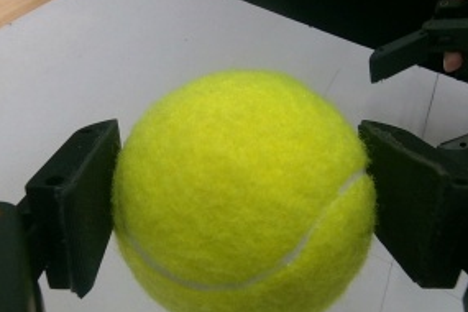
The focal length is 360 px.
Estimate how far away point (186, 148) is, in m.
0.082
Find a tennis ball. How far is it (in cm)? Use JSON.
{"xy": [245, 189], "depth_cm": 7.8}
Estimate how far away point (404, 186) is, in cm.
8.8
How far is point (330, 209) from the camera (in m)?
0.082
